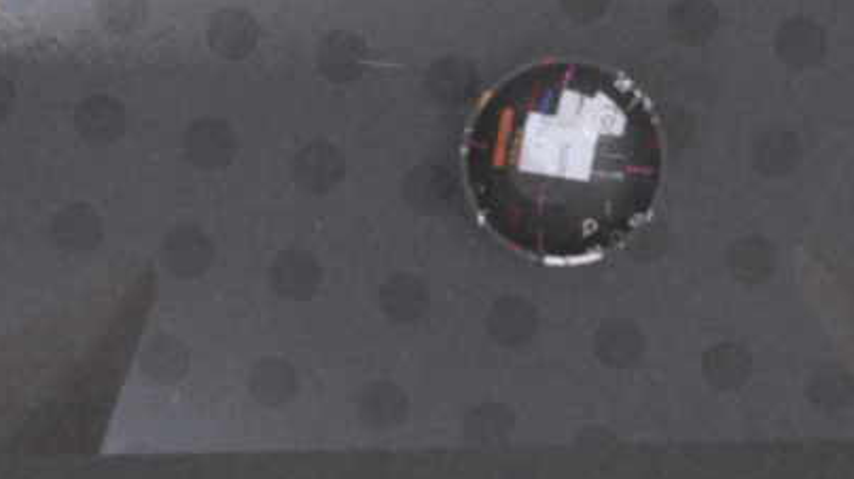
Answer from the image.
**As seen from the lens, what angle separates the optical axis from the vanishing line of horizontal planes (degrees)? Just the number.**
84

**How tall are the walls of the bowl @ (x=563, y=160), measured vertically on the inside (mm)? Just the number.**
30

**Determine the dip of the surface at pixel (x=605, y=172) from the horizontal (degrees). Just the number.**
34

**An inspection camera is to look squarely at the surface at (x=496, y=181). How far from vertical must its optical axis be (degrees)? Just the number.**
37

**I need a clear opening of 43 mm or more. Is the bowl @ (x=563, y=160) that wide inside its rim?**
Yes

